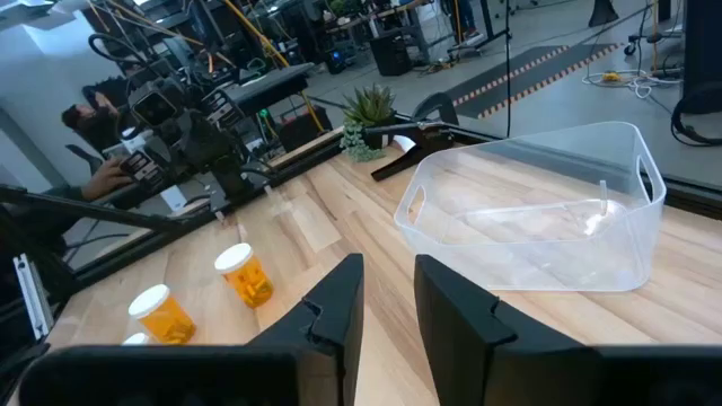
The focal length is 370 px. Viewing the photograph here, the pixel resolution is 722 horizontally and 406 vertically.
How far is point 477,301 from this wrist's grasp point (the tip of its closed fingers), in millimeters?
38

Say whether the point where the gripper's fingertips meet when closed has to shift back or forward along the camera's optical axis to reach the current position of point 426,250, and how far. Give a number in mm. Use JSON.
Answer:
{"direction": "forward", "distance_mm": 223}

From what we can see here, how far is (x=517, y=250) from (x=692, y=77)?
2.057m

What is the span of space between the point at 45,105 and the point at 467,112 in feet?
13.357

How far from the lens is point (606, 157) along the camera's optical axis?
350mm

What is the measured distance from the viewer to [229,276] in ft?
1.336

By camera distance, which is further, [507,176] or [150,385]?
[507,176]

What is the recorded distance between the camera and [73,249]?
717 mm

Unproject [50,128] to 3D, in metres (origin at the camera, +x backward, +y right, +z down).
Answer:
(-3.698, -3.175, -0.785)

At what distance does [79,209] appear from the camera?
64.2 centimetres

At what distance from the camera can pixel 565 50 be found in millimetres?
3152

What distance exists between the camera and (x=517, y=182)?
17.92 inches

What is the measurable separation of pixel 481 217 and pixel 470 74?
331.6cm

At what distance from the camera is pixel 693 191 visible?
1.049ft

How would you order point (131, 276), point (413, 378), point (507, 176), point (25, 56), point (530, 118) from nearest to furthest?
point (413, 378), point (507, 176), point (131, 276), point (530, 118), point (25, 56)

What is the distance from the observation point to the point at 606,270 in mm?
275

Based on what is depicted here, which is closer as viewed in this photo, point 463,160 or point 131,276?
point 463,160

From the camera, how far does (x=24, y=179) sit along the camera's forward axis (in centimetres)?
360.5

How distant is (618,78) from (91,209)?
9.565 feet

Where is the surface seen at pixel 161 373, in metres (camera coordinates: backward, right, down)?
(-0.035, -0.019, 0.016)

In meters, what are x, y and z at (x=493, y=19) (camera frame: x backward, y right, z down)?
(-3.745, 1.369, -1.909)

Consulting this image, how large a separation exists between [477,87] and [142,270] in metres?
2.918

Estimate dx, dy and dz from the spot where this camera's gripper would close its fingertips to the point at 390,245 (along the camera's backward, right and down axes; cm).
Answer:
(-32.7, 2.5, 3.0)

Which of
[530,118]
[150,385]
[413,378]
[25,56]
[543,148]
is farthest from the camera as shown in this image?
[25,56]

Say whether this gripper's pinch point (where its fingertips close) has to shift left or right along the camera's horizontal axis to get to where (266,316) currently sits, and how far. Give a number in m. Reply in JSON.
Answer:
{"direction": "left", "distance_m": 0.117}

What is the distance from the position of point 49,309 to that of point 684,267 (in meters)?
0.845

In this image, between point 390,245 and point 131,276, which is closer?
point 390,245
